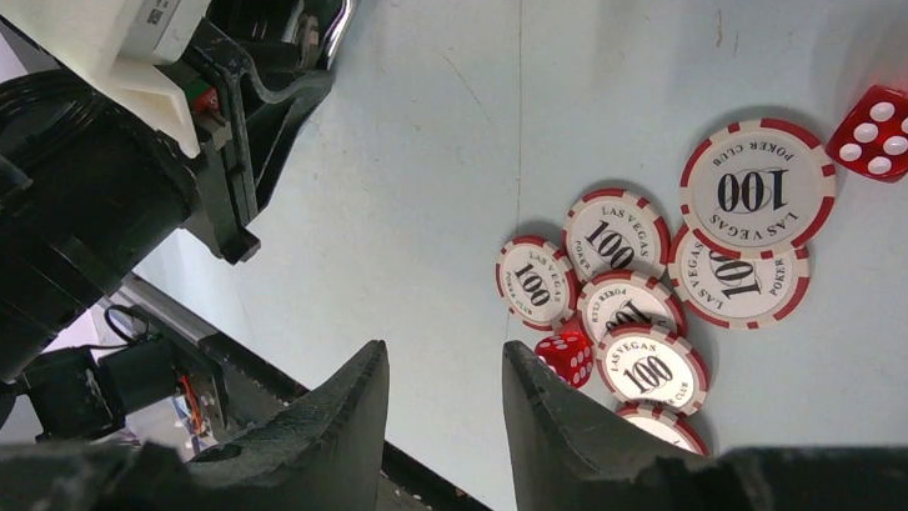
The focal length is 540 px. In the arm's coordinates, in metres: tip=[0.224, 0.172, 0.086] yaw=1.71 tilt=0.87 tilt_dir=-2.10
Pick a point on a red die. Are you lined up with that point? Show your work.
Red die: pixel (891, 128)
Where the gripper would land, going straight down: (581, 277)
Gap right in the picture ≈ 0.079 m
Gap up in the picture ≈ 0.060 m
Picture right, in the arm's axes = (cos(yaw), sin(yaw)) = (cos(1.71), sin(1.71)) = (-0.139, 0.990)
Picture up, in the arm's axes = (-sin(yaw), cos(yaw)) = (-0.990, -0.139)
Move = gap right * picture right + gap up * picture up = 0.079 * (-0.139, 0.990) + 0.060 * (-0.990, -0.139) = (-0.070, 0.070) m
New position = tip + move = (0.224, 0.172) + (-0.070, 0.070) = (0.154, 0.242) m
Distance to move = sqrt((-0.070)^2 + 0.070^2) = 0.099 m
Lined up (within 0.02 m)? 0.099 >= 0.02, so no
